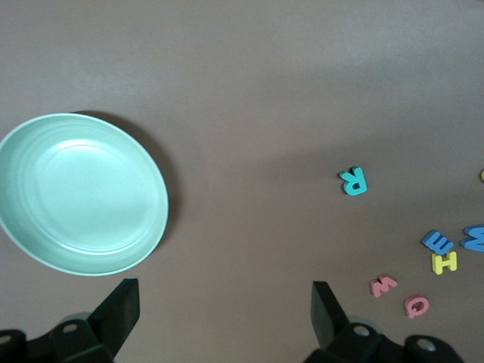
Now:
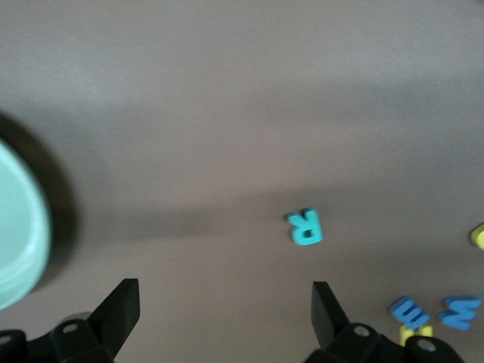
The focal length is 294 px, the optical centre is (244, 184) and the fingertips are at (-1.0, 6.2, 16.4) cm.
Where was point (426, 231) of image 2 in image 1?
[445, 176]
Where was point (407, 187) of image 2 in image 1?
[427, 142]
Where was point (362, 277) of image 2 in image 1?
[400, 217]
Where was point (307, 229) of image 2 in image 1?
[355, 182]
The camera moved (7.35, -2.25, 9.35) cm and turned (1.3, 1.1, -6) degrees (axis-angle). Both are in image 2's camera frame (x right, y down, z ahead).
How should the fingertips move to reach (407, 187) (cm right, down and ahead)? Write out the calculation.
In image 1: (427, 142)
Lens distortion: small
Corrected for the turn = (427, 142) rotated by (-1.3, -1.1, 6) degrees = (422, 168)
Disparity in y = 168 − 187 = -19 px
Pixels from centre = 168 − 184 = -16 px
Depth = (focal length × move down − pixels from centre × move ahead) ÷ disparity = (294 × (-2.25) − (-16) × 9.35) ÷ (-19) = (-661.5 − (-149.6)) ÷ (-19) = -511.9 ÷ (-19) = 26.9 cm
Right of the camera = (x − centre x) × depth ÷ focal length = (407 − 244) × 26.9 ÷ 294 = 14.9 cm
Down from the camera = (y − centre y) × depth ÷ focal length = (187 − 184) × 26.9 ÷ 294 = 0.3 cm
Offset = (right, down, depth) − fingertips = (14.9, 0.3, 26.9) − (-1.0, 6.2, 16.4) = (15.9, -5.9, 10.5) cm
If I closed now, would that point be between the fingertips? no
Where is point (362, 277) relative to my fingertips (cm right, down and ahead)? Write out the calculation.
In image 1: (400, 217)
Lens distortion: small
Corrected for the turn = (400, 217) rotated by (-1.3, -1.1, 6) degrees = (389, 239)
Disparity in y = 239 − 277 = -38 px
Pixels from centre = 239 − 184 = 55 px
Depth = (focal length × move down − pixels from centre × move ahead) ÷ disparity = (294 × (-2.25) − 55 × 9.35) ÷ (-38) = (-661.5 − 514.25) ÷ (-38) = -1175.75 ÷ (-38) = 30.9 cm
Right of the camera = (x − centre x) × depth ÷ focal length = (362 − 244) × 30.9 ÷ 294 = 12.4 cm
Down from the camera = (y − centre y) × depth ÷ focal length = (277 − 184) × 30.9 ÷ 294 = 9.8 cm
Offset = (right, down, depth) − fingertips = (12.4, 9.8, 30.9) − (-1.0, 6.2, 16.4) = (13.4, 3.6, 14.5) cm
If I closed now, would that point be between the fingertips? no
